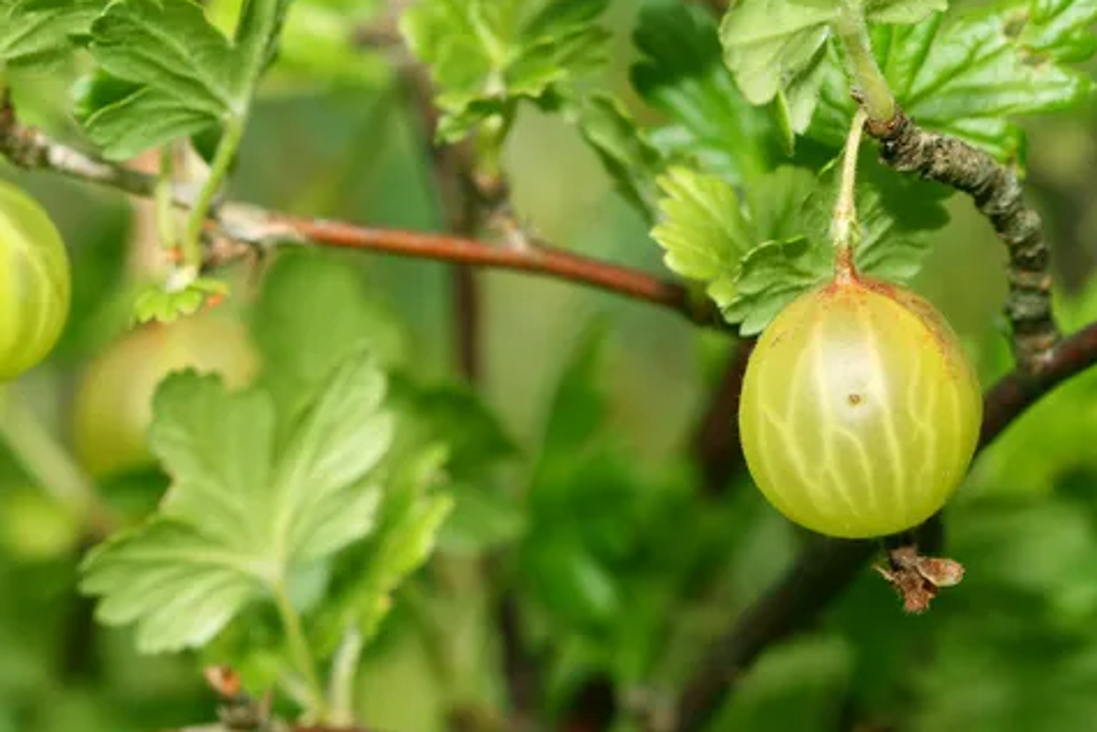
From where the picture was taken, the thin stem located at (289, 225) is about 187 mm away.
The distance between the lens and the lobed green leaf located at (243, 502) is 202 mm.
